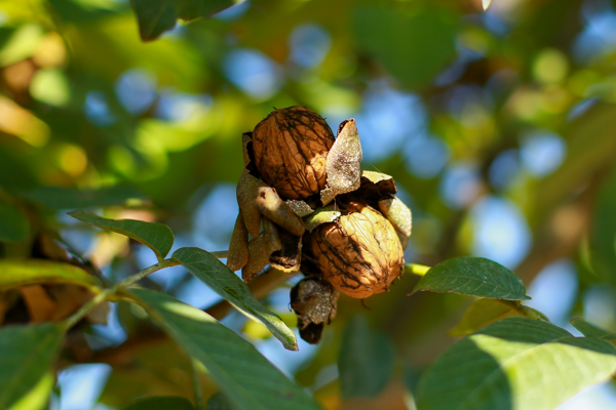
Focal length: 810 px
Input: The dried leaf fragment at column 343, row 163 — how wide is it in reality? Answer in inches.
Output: 0.5 in
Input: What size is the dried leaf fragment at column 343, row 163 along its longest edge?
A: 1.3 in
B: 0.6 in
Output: A
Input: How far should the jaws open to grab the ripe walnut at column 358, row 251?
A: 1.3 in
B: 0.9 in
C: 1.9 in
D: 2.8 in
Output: A
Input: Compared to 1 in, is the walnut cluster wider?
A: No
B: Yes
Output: B
